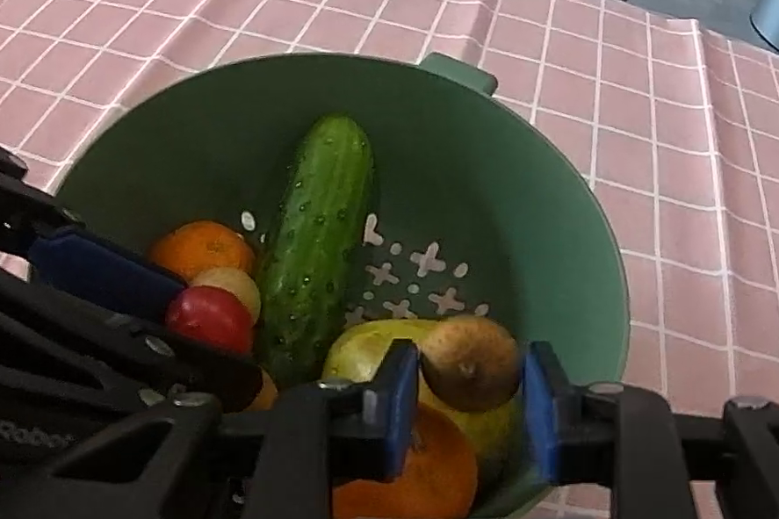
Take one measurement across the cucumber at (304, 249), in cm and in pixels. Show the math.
True size ≈ 3.0 cm
Opposite edges: (270, 242), (352, 261)
Apparent size = √((352 - 270)² + (261 - 242)²) = 84 px
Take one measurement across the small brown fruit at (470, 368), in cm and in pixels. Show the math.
True size ≈ 2.0 cm
Opposite edges: (461, 317), (479, 412)
Apparent size = √((479 - 461)² + (412 - 317)²) = 97 px
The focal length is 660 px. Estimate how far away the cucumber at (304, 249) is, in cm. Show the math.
Distance from the camera = focal length × true size / apparent size = 660 × 3.0 / 84 = 23.6 cm
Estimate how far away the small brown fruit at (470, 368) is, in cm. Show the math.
Distance from the camera = focal length × true size / apparent size = 660 × 2.0 / 97 = 13.6 cm
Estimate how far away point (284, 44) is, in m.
0.375
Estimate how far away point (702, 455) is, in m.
0.084
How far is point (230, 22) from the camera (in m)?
0.382
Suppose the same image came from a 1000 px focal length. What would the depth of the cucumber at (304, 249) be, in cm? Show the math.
Distance from the camera = focal length × true size / apparent size = 1000 × 3.0 / 84 = 35.7 cm
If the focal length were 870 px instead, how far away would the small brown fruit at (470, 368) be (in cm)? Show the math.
Distance from the camera = focal length × true size / apparent size = 870 × 2.0 / 97 = 17.9 cm
